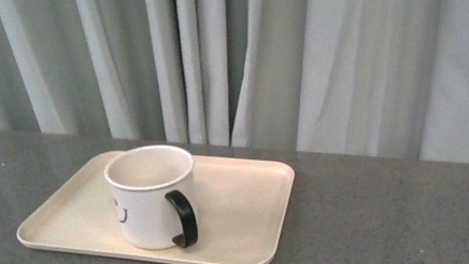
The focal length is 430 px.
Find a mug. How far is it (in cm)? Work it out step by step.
Pixel: (151, 177)
Edges: (147, 147), (154, 249)
Size in pixels = √((154 − 147)² + (249 − 147)²) = 102 px
Real size ≈ 12.0 cm
Depth = focal length × real size ÷ size in pixels = 430 × 12.0 ÷ 102 = 50.6 cm
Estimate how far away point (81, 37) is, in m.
0.652
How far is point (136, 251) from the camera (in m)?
0.479
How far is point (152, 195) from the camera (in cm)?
43.5
